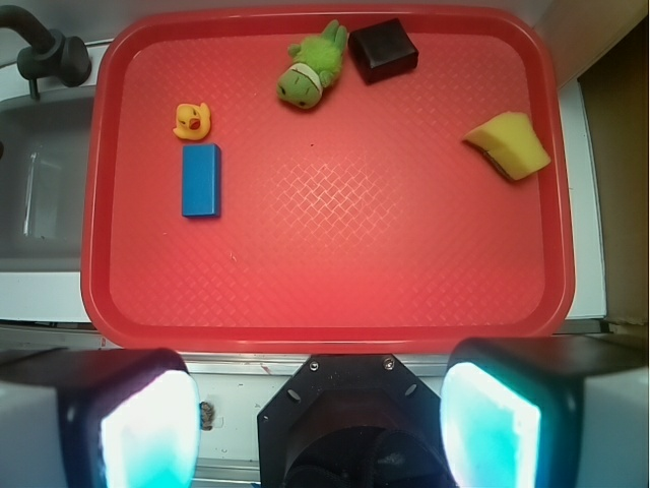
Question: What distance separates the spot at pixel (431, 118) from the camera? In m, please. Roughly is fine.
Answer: 0.29 m

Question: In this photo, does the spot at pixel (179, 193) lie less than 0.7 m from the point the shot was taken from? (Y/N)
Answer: Y

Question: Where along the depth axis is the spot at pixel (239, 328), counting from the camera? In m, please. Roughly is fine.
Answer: 0.28 m

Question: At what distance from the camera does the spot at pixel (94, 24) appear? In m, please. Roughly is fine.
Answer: 0.30 m

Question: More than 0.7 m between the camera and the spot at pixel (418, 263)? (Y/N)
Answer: N

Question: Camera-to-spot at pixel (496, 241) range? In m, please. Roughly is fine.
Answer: 0.28 m

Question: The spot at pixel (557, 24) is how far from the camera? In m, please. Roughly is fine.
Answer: 0.26 m

